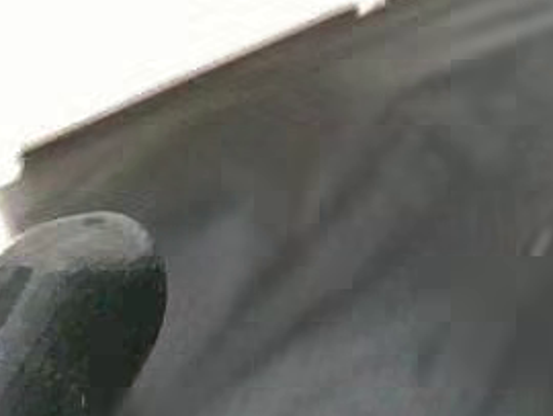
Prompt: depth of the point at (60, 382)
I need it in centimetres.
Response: 7.4

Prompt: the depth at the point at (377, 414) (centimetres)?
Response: 17.9

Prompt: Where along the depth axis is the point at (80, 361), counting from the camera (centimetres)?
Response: 7.8

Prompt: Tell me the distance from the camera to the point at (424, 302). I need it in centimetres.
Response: 21.3

